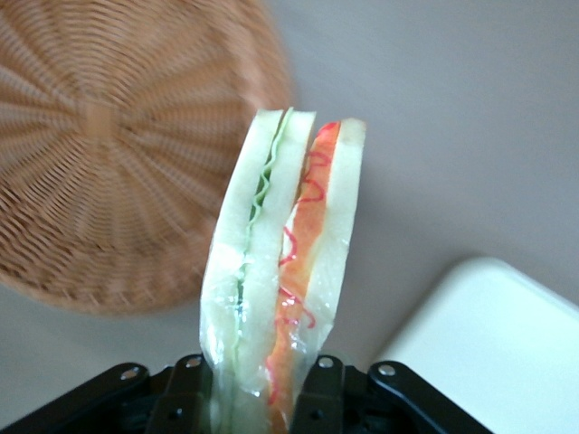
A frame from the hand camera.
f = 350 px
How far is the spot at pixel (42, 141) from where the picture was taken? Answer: 27.7cm
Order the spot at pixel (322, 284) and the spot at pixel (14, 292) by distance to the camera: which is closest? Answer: The spot at pixel (322, 284)
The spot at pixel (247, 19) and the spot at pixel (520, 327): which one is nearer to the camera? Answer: The spot at pixel (247, 19)
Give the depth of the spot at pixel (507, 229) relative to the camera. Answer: 28.7cm
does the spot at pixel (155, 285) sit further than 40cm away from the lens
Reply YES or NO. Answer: NO
